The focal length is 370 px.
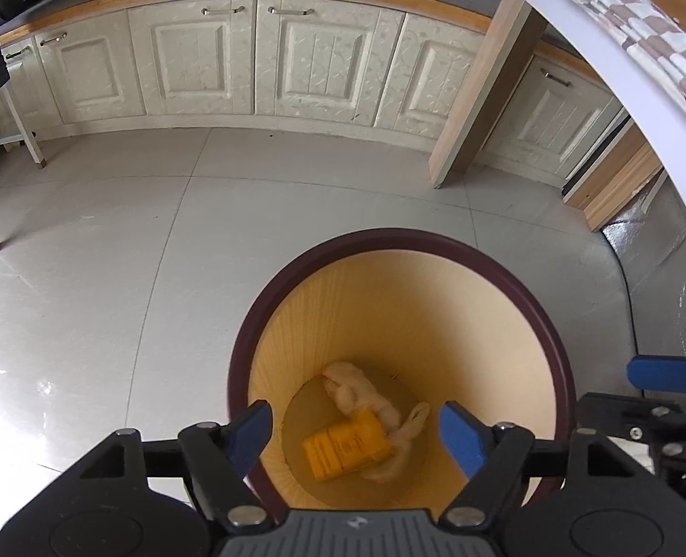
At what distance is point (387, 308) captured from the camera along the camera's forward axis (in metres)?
0.362

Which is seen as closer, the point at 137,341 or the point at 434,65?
the point at 137,341

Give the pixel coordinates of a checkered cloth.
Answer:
(680, 74)

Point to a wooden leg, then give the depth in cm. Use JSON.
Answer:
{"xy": [481, 99], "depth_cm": 75.5}

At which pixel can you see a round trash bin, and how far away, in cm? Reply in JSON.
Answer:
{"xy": [474, 315], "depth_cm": 32.0}

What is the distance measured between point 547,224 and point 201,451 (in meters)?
1.219

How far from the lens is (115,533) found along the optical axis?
0.145 ft

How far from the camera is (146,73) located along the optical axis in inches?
32.68

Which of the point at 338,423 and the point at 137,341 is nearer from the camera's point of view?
the point at 338,423

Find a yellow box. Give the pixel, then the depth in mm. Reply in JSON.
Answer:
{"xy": [347, 449], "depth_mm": 384}

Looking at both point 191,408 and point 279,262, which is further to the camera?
point 279,262

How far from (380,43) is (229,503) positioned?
97.3 centimetres

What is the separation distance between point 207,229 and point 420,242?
695mm

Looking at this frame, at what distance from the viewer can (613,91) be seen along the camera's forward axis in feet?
1.055

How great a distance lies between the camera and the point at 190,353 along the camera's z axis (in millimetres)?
704

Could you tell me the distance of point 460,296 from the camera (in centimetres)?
31.7

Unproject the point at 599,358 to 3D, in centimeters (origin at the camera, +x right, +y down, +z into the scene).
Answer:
(73.0, 20.6, 84.9)

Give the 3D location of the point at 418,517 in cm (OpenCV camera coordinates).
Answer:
(1.3, 4.2, 5.4)

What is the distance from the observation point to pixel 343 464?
1.244 feet

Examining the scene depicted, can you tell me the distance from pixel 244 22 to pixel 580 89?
897 millimetres

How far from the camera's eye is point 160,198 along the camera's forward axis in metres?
0.886
